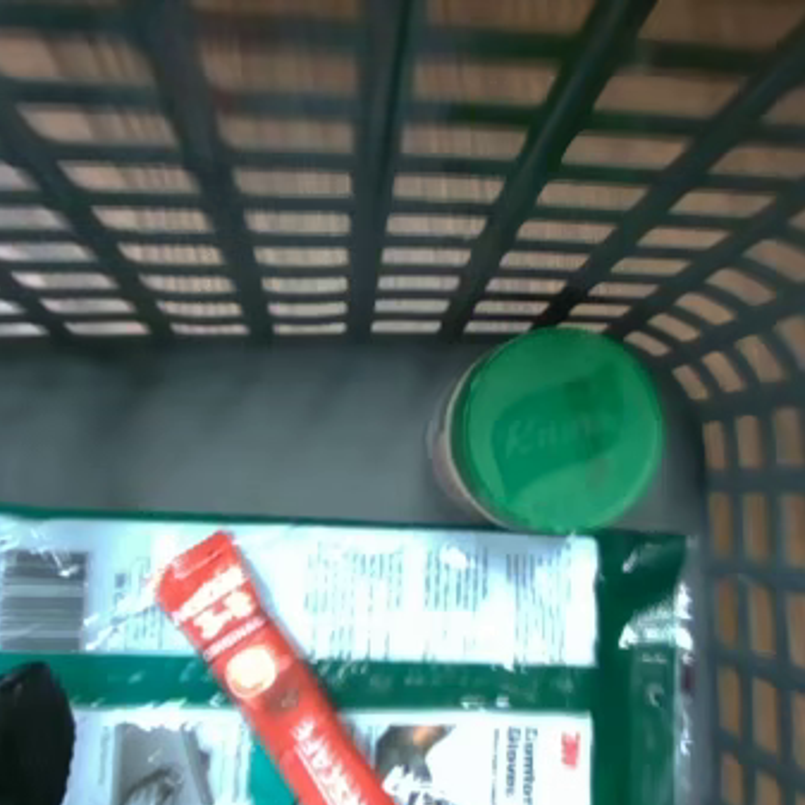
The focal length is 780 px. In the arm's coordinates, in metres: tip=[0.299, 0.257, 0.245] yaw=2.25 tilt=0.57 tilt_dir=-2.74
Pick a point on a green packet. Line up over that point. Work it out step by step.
Green packet: at (447, 619)
Going straight down, the gripper lands at: (376, 567)
Offset right in the image ≈ 0.028 m
Offset up in the image ≈ -0.020 m
Image right, in the arm's axes = (cos(yaw), sin(yaw)) = (cos(2.25), sin(2.25)) = (-0.628, 0.778)
Image up, in the arm's axes = (-sin(yaw), cos(yaw)) = (-0.778, -0.628)
Move = offset right · image right + offset up · image up = 0.028 · (-0.628, 0.778) + (-0.020) · (-0.778, -0.628) = (-0.002, 0.034) m
Goal = tip + move = (0.299, 0.257) + (-0.002, 0.034) = (0.297, 0.291) m
Length of the move = √((-0.002)² + 0.034²) = 0.034 m
Already lined up (within 0.02 m)? 0.034 ≥ 0.02, so no
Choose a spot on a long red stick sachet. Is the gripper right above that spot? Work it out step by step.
Long red stick sachet: at (209, 595)
Going straight down, the gripper lands at: (376, 567)
Offset right in the image ≈ -0.061 m
Offset up in the image ≈ -0.010 m
Image right, in the arm's axes = (cos(yaw), sin(yaw)) = (cos(2.25), sin(2.25)) = (-0.628, 0.778)
Image up, in the arm's axes = (-sin(yaw), cos(yaw)) = (-0.778, -0.628)
Move = offset right · image right + offset up · image up = -0.061 · (-0.628, 0.778) + (-0.010) · (-0.778, -0.628) = (0.046, -0.041) m
Goal = tip + move = (0.299, 0.257) + (0.046, -0.041) = (0.345, 0.216) m
Length of the move = √(0.046² + (-0.041)²) = 0.062 m
Lined up (within 0.02 m)? 0.062 ≥ 0.02, so no
